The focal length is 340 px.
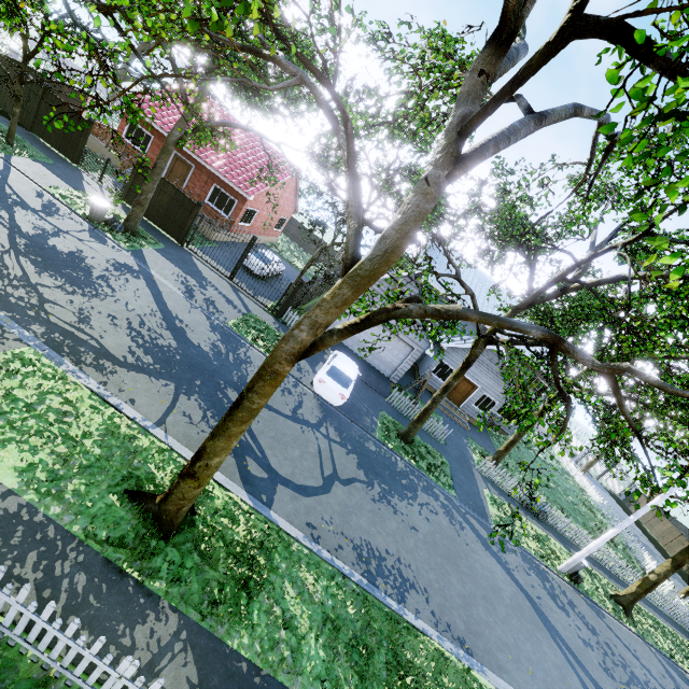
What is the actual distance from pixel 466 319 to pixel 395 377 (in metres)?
15.9

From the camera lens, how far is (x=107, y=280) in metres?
12.5

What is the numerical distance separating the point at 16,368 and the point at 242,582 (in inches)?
267

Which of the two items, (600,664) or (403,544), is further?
(600,664)

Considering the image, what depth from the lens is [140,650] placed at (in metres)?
5.25

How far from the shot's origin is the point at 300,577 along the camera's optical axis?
26.0ft

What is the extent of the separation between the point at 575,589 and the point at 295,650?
51.9 feet

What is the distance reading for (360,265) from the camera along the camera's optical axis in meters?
4.92

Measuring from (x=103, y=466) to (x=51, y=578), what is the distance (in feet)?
7.09

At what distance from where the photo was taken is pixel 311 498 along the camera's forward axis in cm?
1012

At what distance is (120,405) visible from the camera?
866cm

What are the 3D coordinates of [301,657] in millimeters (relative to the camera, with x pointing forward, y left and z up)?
(6562, 810, -5958)

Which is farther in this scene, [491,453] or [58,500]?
[491,453]

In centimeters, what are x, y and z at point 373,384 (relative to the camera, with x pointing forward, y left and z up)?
(1984, -164, -233)

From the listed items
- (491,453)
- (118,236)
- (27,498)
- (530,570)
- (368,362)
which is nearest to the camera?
(27,498)

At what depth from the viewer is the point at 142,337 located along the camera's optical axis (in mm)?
11180

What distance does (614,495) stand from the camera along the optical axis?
40.3 meters

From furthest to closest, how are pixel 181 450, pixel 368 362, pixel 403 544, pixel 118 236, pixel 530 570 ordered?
pixel 368 362 > pixel 118 236 > pixel 530 570 > pixel 403 544 > pixel 181 450

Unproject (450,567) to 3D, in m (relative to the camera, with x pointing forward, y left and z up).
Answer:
(11.54, -3.55, -7.48)

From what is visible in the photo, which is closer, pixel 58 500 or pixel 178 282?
pixel 58 500

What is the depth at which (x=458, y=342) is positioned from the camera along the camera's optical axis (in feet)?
83.0

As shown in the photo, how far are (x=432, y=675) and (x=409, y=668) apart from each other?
2.31 ft

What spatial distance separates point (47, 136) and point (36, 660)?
78.6 feet
